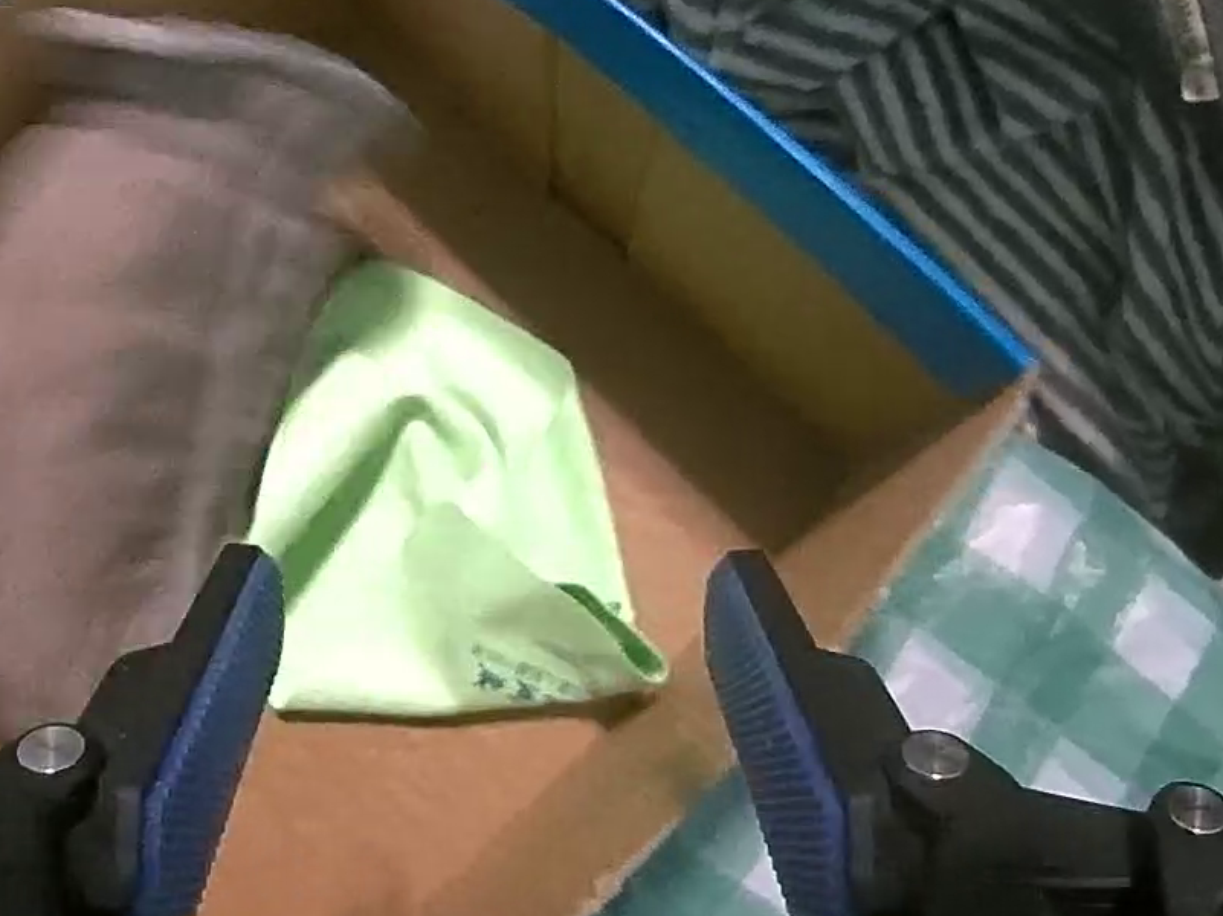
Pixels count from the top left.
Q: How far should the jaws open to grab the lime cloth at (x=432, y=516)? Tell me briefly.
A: 9 centimetres or so.
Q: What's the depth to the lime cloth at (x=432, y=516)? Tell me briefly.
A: 25 centimetres, roughly.
